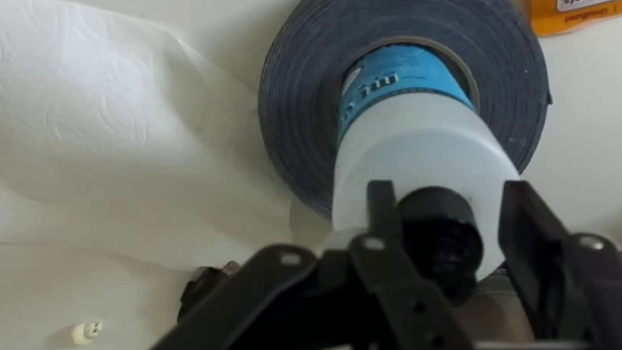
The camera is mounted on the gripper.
<question>farther from camera: the white paper towel at column 21, row 117 or the bottle at column 420, row 139?</question>
<answer>white paper towel</answer>
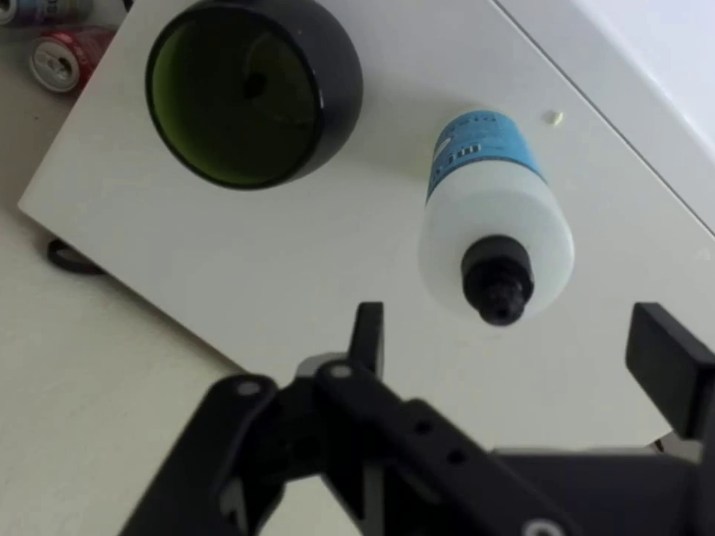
<question>farther from camera: the surface at column 462, row 332 or the bottle at column 496, row 208?</question>
<answer>surface at column 462, row 332</answer>
